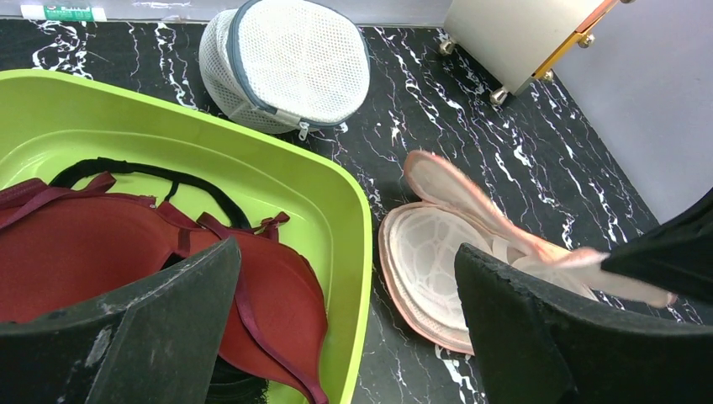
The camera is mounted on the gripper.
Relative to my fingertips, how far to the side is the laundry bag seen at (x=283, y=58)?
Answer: 2.7 inches left.
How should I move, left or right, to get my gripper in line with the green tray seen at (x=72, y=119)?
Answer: Left.
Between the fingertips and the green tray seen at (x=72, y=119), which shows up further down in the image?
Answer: The fingertips.
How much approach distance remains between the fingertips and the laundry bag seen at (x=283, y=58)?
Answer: 11.1 inches.
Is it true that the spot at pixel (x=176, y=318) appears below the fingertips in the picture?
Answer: Yes.
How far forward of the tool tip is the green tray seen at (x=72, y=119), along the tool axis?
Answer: 7.6 inches.
